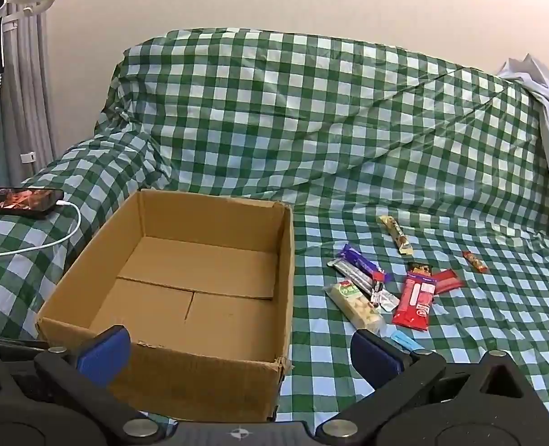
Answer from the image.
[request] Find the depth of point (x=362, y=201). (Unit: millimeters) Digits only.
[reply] 822
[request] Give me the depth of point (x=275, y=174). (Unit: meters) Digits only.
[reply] 0.805
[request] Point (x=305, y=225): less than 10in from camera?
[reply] No.
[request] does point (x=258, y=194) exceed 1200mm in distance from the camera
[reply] No.
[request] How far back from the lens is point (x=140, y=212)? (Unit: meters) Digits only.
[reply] 0.590
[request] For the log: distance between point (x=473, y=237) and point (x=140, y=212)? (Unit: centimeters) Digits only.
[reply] 79.5
